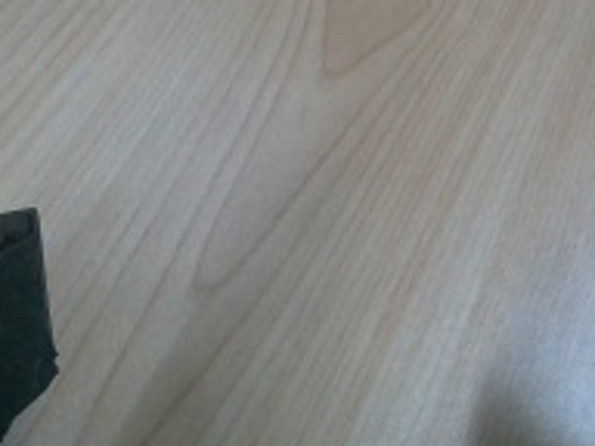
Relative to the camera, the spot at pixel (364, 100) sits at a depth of 150 mm.
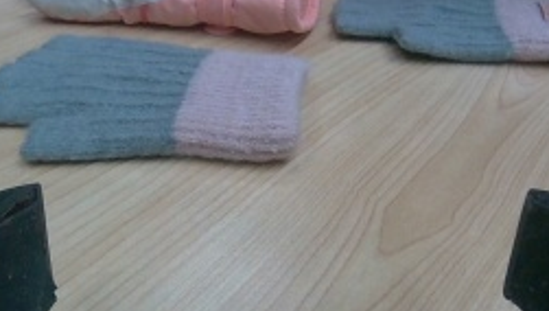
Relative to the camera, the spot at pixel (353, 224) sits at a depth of 179 mm.
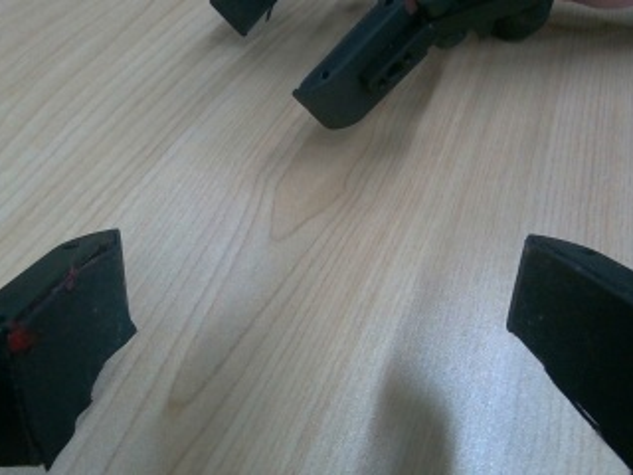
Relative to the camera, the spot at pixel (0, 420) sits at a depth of 59 mm.
